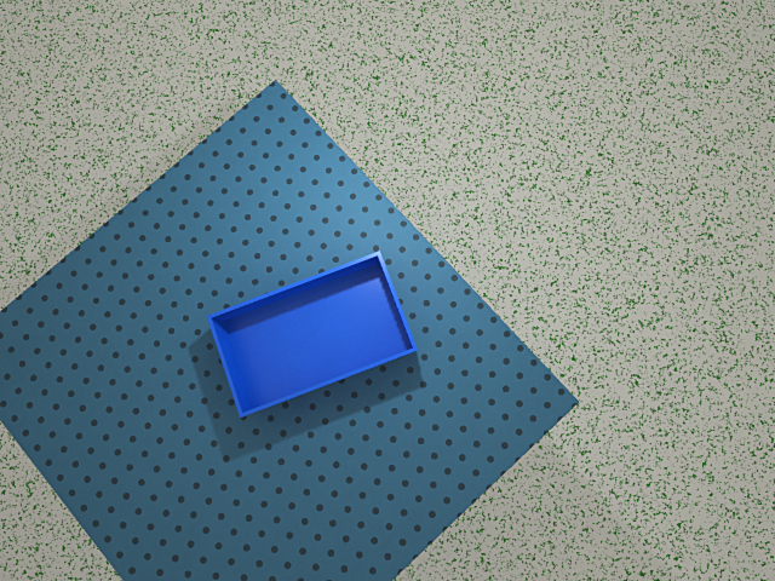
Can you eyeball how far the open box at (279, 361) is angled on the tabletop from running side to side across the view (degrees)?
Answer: 21 degrees.
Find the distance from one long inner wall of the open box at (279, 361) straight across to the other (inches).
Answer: 7.9 in.
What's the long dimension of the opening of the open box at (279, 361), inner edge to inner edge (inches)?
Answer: 14.2 in.
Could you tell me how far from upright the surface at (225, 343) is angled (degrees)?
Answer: 2 degrees.
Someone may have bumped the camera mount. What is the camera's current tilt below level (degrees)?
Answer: 82 degrees.
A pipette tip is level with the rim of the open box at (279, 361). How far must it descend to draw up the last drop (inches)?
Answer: 3.1 in.
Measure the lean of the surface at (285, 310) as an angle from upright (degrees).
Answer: 90 degrees.
